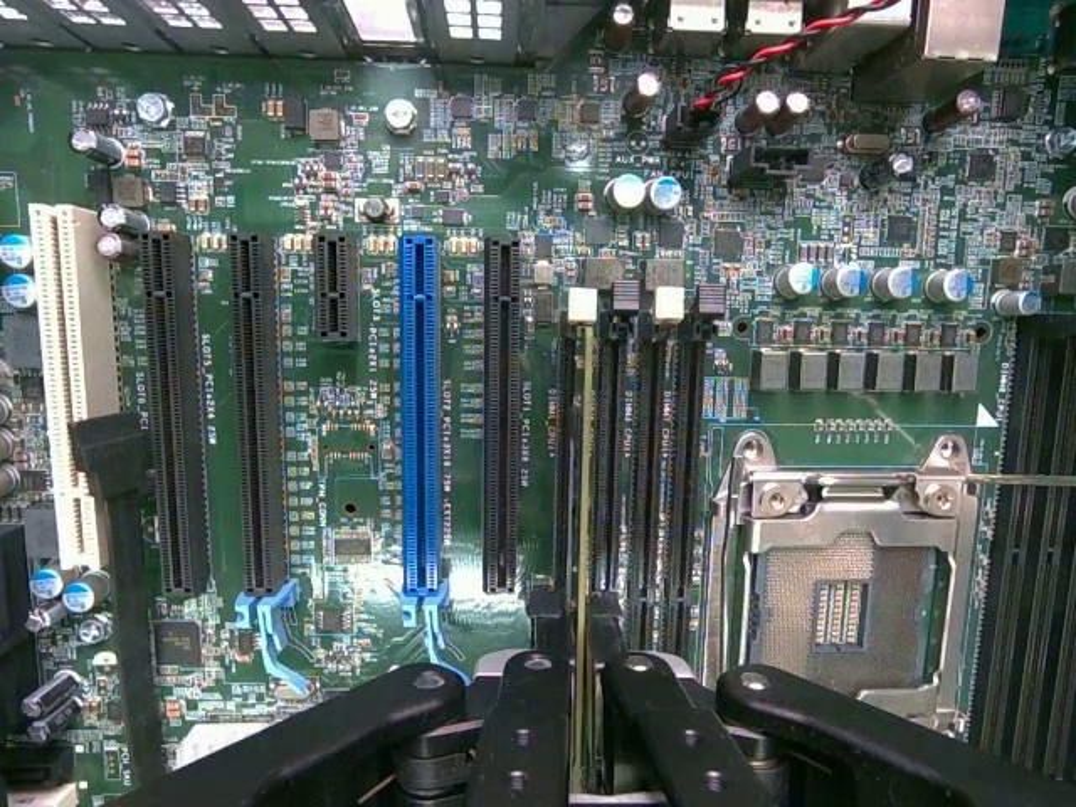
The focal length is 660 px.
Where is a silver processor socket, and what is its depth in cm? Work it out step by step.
Pixel: (843, 590)
Edge pixels: (708, 556), (969, 584)
Apparent span = sqrt((969 - 708)^2 + (584 - 556)^2) = 262 px
Real span ≈ 7.8 cm
Distance from the camera = focal length * real span / apparent span = 660 * 7.8 / 262 = 19.6 cm
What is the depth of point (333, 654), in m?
0.183
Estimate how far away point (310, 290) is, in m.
0.169
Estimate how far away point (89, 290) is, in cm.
15.6
